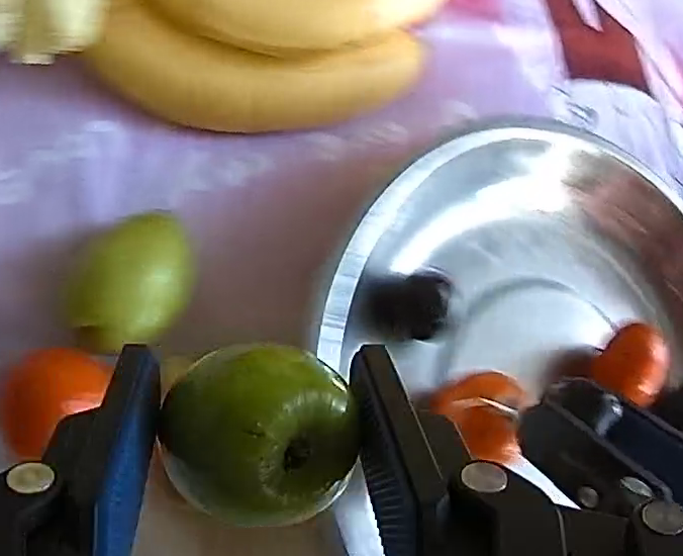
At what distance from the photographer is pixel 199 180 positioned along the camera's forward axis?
0.743 ft

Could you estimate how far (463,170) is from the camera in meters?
0.239

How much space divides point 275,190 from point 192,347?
0.070 metres

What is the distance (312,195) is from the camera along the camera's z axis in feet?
0.790

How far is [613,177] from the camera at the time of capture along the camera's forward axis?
26.6 centimetres

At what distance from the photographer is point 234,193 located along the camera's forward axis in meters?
0.230

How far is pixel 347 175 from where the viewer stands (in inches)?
9.82

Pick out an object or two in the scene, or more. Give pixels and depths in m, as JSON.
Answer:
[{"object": "green apple", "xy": [260, 432], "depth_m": 0.100}]

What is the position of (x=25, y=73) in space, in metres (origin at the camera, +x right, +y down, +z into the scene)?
(-0.123, -0.079, 0.210)

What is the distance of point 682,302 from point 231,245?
0.717 ft

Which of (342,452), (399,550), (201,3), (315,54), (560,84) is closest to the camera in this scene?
(399,550)

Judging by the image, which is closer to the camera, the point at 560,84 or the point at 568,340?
the point at 568,340

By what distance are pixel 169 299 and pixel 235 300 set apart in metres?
0.036

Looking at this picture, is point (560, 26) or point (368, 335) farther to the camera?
point (560, 26)

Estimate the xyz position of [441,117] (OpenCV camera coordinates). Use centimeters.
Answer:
(4.7, -7.3, 27.7)

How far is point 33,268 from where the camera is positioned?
0.191 meters

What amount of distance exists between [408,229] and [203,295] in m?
0.079

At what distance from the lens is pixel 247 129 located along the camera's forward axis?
236mm
